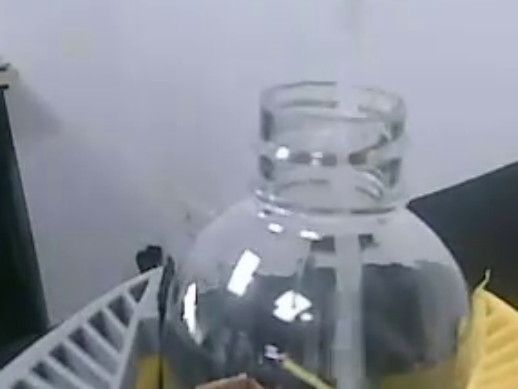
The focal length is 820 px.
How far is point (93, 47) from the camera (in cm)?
146.5
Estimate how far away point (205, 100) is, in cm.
127.3
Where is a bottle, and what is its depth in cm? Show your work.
Position in the image: (316, 322)
Endpoints: (162, 330), (468, 330)
Span in the image = 468 - 162 = 306 px
True span ≈ 4.2 cm
Depth = focal length × true span / span in the image = 820 × 4.2 / 306 = 11.3 cm
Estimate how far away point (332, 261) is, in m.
0.105
